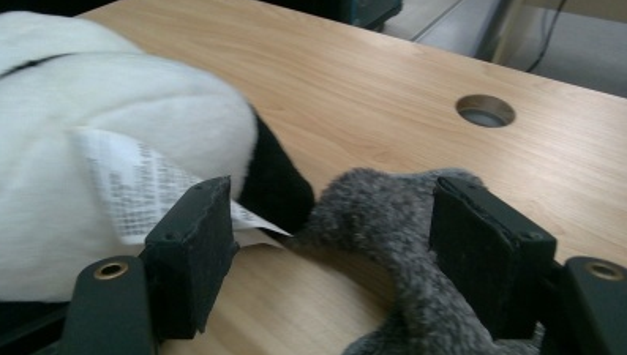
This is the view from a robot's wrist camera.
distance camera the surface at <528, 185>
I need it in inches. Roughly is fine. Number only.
10
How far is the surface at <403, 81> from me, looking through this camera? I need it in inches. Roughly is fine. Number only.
13
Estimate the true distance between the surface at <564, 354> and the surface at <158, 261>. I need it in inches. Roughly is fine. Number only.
3
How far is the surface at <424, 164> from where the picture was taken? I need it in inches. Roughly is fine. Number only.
10
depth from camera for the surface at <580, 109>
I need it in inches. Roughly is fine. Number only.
12
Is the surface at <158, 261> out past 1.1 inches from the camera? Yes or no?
yes
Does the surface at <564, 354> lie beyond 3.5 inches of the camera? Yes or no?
no
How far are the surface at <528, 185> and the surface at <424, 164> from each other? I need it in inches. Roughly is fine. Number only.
3
